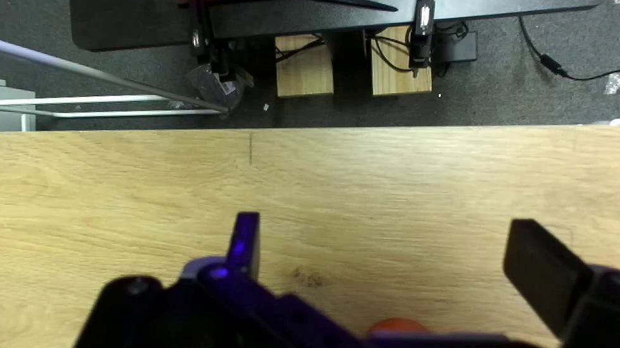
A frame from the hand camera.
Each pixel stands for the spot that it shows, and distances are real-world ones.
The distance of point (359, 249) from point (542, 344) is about 0.15 meters.
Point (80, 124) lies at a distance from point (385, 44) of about 0.97 meters.
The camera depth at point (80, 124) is 1.45 meters.
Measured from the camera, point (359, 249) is 0.37 meters away.
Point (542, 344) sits 0.36 meters from the camera.
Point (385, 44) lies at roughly 1.25 meters from the camera.
